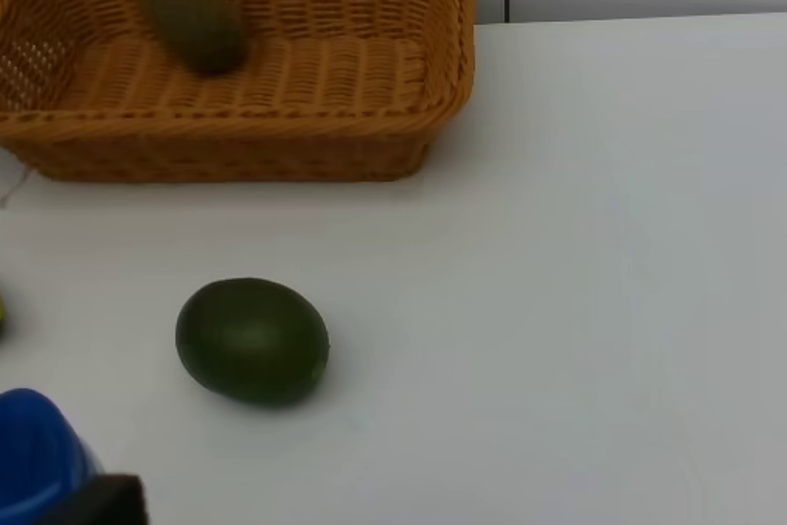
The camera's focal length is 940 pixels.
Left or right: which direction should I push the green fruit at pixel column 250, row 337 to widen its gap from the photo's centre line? left
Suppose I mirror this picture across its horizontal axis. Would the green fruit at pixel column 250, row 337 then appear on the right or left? left
